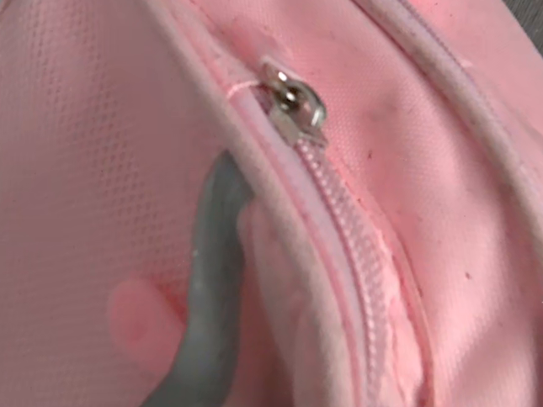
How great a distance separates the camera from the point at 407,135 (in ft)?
0.37

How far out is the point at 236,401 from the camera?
0.371ft

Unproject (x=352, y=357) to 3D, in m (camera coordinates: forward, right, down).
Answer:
(0.086, 0.013, 0.021)

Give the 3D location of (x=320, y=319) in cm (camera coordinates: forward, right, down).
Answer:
(8.7, 0.8, 1.6)

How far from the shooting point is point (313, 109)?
10.5 cm

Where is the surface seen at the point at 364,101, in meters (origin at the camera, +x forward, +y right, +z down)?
(0.117, 0.020, -0.021)

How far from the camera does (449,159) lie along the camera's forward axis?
11.1 cm

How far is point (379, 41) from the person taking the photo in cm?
12.1

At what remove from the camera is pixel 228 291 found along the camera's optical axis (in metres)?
0.11

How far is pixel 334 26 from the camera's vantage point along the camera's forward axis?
12.7 cm

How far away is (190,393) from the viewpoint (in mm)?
116

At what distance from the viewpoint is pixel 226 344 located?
112 millimetres
